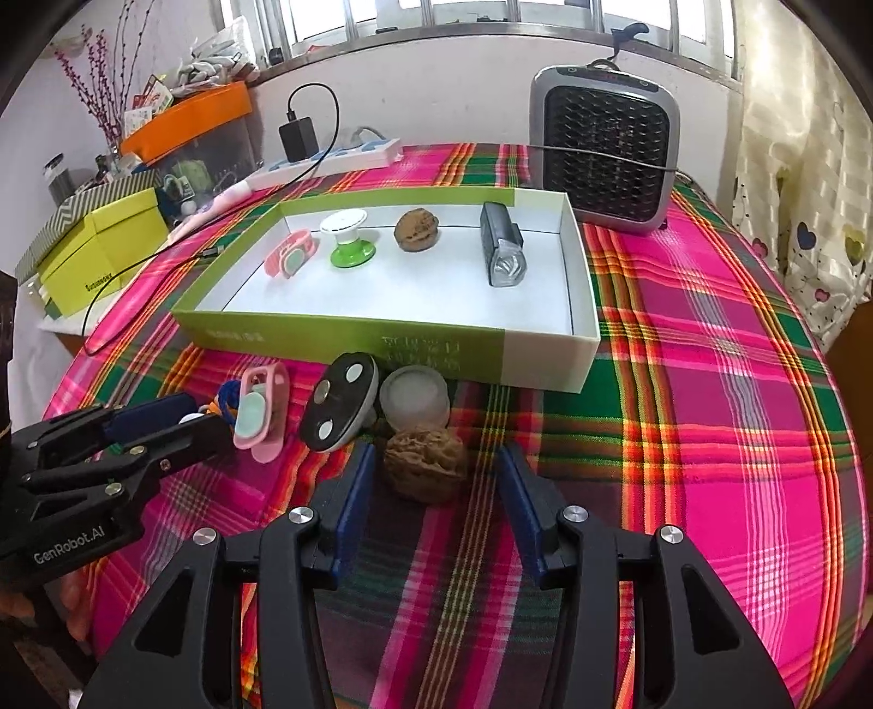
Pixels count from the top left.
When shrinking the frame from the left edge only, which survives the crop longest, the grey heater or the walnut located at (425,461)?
the grey heater
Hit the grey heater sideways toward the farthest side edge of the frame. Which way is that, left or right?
left
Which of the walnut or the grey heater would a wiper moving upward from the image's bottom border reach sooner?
the walnut
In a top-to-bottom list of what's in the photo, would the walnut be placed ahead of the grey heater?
no
